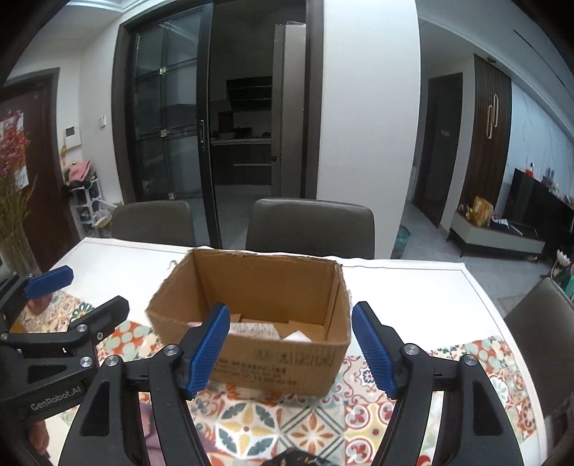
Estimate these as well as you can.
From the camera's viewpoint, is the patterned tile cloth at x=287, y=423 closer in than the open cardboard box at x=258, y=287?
yes
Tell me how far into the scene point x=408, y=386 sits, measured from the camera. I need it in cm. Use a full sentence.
Point x=408, y=386 appears at a camera distance of 5.5 centimeters.
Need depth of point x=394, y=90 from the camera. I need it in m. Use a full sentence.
Looking through the camera, point x=394, y=90 is about 0.923 meters away.
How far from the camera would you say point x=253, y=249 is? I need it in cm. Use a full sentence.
Looking through the camera, point x=253, y=249 is about 65.2 centimeters away.
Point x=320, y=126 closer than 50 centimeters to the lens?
no
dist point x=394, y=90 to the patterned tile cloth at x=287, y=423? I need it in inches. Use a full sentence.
The distance from point x=394, y=90 to the patterned tile cloth at x=287, y=423 is 57.3 inches.
